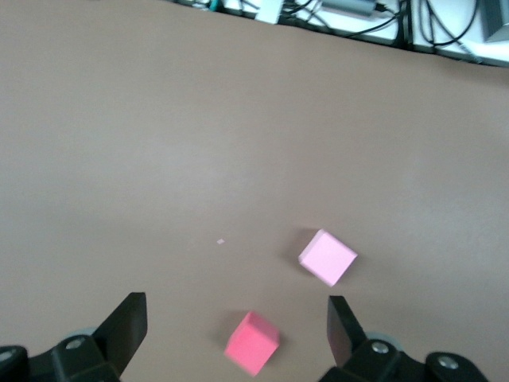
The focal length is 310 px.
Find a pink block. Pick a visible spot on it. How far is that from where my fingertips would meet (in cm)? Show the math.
Where the fingertips would meet: at (237, 311), depth ≈ 16.4 cm
Pink block: at (253, 341), depth ≈ 47.6 cm
Forward = object depth − fingertip depth = 47.6 − 16.4 = 31.2 cm
Right of the fingertips ≈ 0.5 cm
Down from the fingertips ≈ 16.6 cm
Distance = √(forward² + right² + down²) = √(31.2² + 0.5² + 16.6²) = 35.3 cm
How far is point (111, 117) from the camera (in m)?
0.577
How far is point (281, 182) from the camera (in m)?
0.548
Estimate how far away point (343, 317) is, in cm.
12.7
